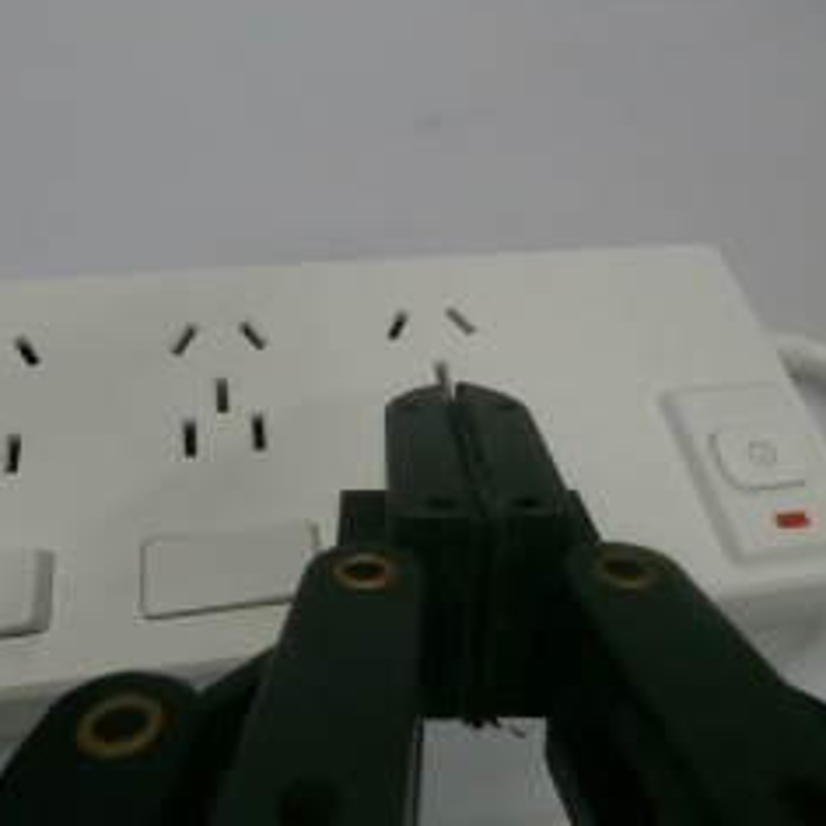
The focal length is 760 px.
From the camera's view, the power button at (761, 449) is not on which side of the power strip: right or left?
Left
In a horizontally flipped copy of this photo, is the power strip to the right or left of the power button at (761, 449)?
Right
